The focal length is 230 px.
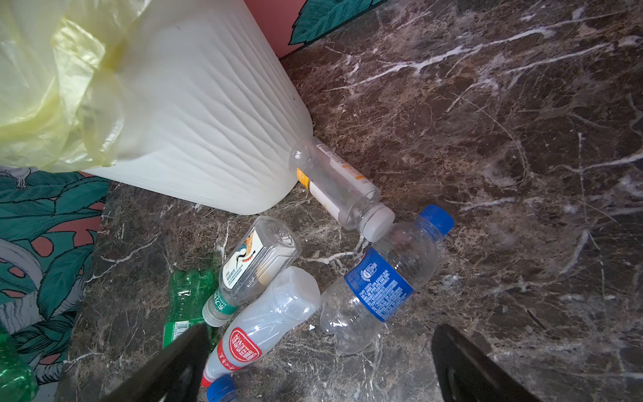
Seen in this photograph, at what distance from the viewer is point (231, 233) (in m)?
0.383

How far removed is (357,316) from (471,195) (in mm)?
170

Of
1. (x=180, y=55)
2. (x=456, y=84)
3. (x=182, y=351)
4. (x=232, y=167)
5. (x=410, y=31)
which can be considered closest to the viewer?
(x=182, y=351)

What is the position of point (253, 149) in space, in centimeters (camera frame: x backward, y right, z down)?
(-26.0, -7.6, -6.3)

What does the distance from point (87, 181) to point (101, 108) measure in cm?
73.0

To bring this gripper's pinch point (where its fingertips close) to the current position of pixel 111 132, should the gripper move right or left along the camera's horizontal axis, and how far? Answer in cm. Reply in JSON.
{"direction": "left", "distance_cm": 14.1}

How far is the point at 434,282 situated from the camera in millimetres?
236

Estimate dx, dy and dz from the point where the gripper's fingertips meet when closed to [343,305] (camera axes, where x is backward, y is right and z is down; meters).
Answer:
(-0.115, 0.024, 0.034)

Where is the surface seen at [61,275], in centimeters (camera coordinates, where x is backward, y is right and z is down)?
(-56.7, -64.9, 15.6)

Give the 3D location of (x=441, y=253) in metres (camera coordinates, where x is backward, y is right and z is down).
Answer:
(-0.240, 0.130, 0.045)

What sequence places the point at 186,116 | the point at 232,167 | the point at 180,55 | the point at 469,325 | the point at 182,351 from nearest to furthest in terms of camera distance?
the point at 182,351, the point at 180,55, the point at 186,116, the point at 469,325, the point at 232,167

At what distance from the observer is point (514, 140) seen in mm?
237

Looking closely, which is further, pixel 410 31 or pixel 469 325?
pixel 410 31

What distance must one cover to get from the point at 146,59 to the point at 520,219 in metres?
0.334

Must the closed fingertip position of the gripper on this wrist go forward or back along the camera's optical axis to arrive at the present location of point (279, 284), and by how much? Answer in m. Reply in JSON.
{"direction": "forward", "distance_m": 0.150}

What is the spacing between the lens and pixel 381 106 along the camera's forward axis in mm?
318

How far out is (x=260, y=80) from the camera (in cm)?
24.0

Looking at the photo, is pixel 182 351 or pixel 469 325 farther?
pixel 469 325

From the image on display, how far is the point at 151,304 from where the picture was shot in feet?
1.398

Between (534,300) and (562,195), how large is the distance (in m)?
0.095

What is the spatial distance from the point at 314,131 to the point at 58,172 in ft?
0.932

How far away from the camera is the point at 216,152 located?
0.759ft

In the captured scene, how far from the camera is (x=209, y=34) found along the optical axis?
7.07 inches

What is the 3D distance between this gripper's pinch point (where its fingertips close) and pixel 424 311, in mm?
183

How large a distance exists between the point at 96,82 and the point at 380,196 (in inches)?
10.42

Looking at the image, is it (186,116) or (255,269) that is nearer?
(186,116)

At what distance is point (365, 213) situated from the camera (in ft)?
0.785
